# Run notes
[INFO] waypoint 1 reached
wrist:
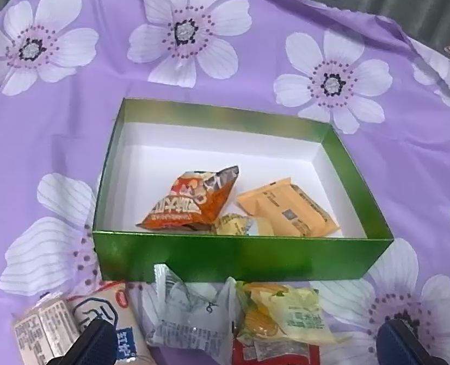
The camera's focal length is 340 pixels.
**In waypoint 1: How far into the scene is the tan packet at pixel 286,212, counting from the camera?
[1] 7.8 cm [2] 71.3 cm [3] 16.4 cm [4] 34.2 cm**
4

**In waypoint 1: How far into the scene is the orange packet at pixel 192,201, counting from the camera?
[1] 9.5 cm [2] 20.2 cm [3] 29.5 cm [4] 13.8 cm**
3

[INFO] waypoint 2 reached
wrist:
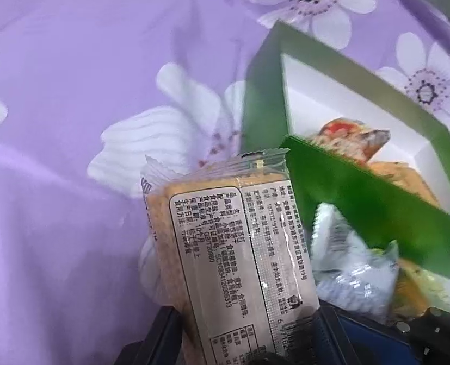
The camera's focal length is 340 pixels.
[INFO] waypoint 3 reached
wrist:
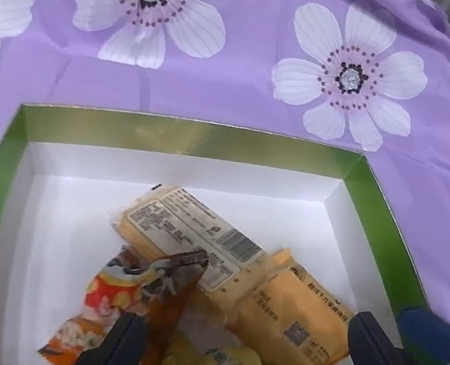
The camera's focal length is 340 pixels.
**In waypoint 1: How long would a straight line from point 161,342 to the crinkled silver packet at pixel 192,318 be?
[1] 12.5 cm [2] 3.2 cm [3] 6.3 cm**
2

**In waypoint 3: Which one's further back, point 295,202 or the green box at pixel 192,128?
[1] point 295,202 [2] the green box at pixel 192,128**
1

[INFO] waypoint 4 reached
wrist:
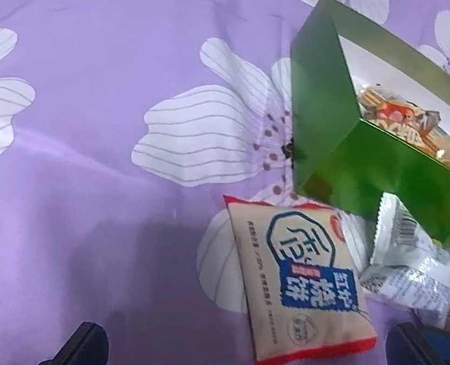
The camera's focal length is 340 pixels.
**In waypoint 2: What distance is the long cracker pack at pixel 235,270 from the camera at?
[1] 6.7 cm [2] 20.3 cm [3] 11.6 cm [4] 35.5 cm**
3

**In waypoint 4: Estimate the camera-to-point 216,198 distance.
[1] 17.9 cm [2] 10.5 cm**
1

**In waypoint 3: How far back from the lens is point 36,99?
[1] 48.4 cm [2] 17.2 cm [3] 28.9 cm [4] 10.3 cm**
3

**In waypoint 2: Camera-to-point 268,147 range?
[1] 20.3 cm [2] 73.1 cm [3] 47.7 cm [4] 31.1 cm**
1

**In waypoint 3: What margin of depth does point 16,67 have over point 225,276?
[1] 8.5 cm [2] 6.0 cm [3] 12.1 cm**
3

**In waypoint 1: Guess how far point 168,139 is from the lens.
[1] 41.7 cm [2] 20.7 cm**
1

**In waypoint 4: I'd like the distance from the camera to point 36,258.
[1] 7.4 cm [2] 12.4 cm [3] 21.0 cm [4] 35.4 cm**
2

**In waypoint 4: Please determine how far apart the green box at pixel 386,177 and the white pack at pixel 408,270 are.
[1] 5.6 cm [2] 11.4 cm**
1

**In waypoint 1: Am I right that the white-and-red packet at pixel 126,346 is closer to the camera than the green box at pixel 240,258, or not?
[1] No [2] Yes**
2

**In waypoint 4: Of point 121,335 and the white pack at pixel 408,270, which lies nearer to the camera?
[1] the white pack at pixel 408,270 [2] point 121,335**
2

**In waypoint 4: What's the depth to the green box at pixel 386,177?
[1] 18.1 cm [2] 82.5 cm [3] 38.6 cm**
1

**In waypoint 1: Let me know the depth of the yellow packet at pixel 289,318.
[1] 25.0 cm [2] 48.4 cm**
1

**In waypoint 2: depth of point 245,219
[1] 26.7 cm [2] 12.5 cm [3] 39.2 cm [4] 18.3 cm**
2

